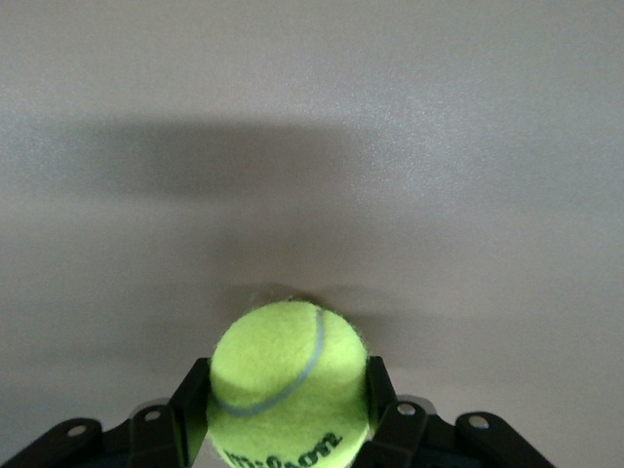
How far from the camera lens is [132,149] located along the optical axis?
0.161 meters

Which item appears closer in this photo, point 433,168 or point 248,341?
point 248,341

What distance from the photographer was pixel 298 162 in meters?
0.163

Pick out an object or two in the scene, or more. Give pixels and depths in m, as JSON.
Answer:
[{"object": "ball", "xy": [289, 386], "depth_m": 0.122}]

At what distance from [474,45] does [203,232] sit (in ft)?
0.458

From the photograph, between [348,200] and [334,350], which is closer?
[334,350]

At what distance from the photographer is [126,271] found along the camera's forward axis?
17.2 cm

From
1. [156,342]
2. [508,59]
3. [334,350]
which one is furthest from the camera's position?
[156,342]

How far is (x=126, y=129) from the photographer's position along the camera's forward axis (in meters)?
0.159

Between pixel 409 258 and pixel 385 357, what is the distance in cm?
5.1

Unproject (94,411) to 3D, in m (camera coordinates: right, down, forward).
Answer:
(-0.111, 0.089, 0.188)

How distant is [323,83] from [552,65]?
9.6 cm

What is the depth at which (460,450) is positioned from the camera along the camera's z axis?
0.331 feet

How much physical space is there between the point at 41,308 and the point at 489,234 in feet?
0.693

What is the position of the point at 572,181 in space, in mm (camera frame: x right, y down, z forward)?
(115, -24, 167)

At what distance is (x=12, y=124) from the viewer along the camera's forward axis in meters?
0.158

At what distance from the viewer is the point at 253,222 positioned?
168mm

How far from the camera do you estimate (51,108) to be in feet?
0.515
